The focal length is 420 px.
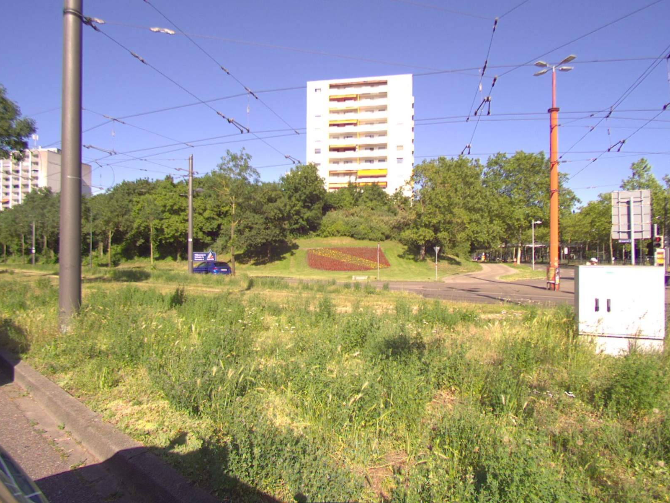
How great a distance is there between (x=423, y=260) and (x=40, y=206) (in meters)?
46.3

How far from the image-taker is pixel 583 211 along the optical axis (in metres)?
77.4

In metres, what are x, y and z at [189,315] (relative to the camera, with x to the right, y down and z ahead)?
(-2.46, 1.04, 7.00)

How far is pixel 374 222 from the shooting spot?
180 ft

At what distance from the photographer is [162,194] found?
5384cm

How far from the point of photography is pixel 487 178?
72.4 metres

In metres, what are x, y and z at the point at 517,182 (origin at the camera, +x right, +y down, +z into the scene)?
(30.11, -11.07, 69.37)

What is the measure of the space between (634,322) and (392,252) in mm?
44006

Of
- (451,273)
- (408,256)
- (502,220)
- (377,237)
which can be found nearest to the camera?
(451,273)

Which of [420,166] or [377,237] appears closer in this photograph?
[420,166]

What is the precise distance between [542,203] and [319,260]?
41.5 meters

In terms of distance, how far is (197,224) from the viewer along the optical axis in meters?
53.3

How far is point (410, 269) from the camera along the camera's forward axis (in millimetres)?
45168

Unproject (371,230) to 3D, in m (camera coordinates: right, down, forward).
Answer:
(4.63, -2.63, 52.87)

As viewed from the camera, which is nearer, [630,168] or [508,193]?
[630,168]

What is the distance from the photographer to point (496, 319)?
9595 mm

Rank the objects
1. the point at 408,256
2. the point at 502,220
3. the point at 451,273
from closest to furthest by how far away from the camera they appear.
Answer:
the point at 451,273 < the point at 408,256 < the point at 502,220

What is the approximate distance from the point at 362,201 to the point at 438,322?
56335 millimetres

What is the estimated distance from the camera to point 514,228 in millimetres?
79062

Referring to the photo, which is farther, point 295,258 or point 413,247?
point 413,247

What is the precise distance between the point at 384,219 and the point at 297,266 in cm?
1550

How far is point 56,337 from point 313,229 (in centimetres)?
4826

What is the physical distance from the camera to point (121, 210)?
37.7m
